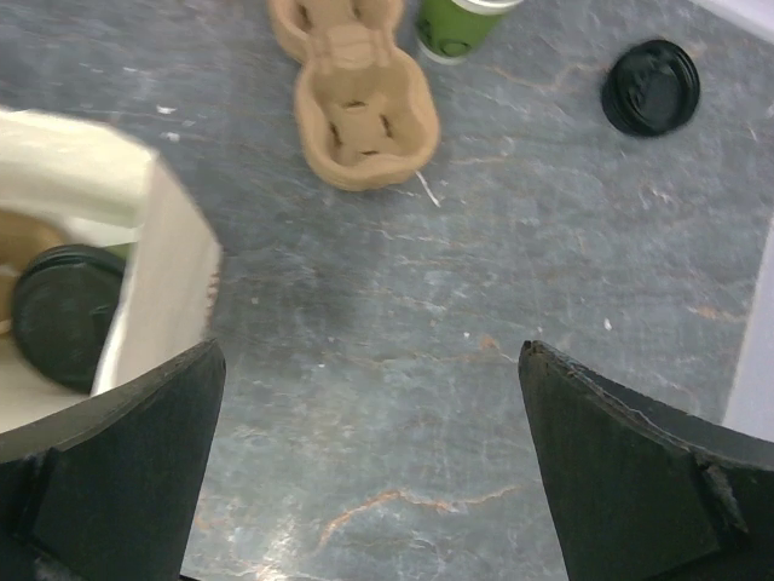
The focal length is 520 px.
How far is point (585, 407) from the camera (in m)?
0.103
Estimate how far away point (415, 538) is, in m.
0.448
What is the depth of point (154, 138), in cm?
44.6
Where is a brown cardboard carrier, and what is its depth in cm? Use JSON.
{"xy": [362, 96], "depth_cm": 44.1}
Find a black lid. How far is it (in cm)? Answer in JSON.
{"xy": [651, 87], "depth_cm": 51.4}
